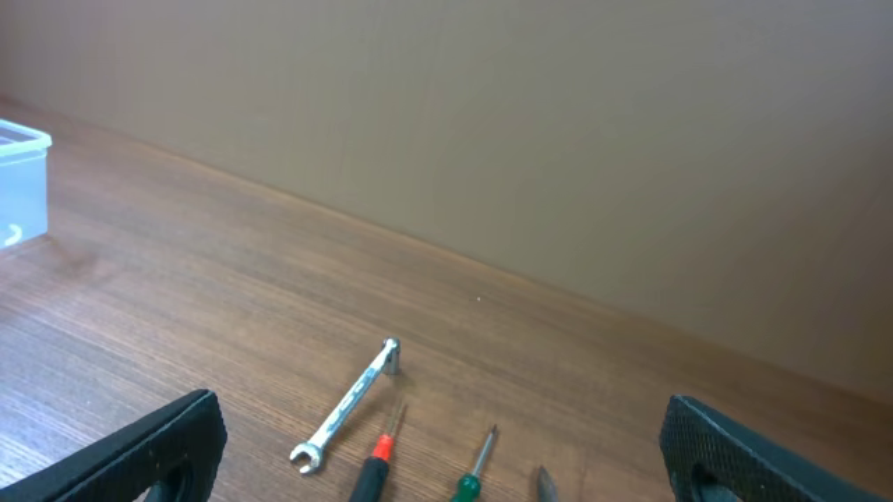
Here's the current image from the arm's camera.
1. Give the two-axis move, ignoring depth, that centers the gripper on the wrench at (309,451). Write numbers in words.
Left by nine centimetres; down by seventeen centimetres.
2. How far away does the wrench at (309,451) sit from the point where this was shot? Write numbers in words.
Twenty-nine centimetres.
